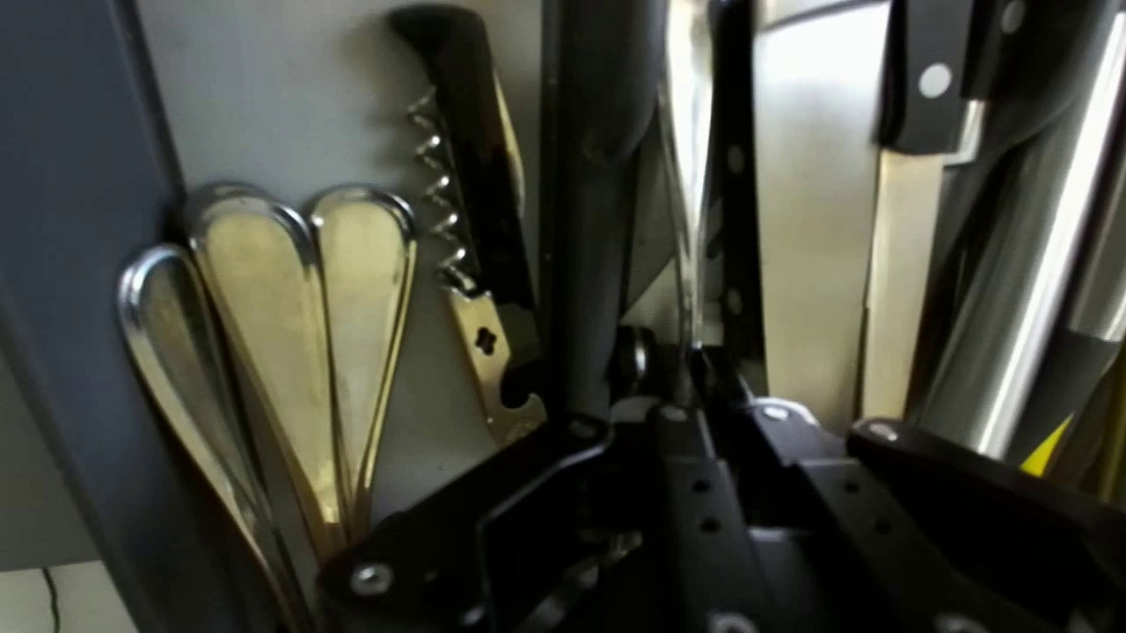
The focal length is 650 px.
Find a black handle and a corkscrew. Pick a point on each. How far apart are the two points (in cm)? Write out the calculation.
Black handle: at (928, 36), depth ≈ 14.5 cm
Corkscrew: at (467, 152), depth ≈ 14.7 cm
Gap across the image ≈ 10.7 cm
Depth gap = 14.7 - 14.5 = 0.2 cm
Distance = √(gap across the image² + depth gap²) = √(10.7² + 0.2²) = 10.7 cm
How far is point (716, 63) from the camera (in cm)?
14.1
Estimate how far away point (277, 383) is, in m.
0.16
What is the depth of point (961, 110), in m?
0.16
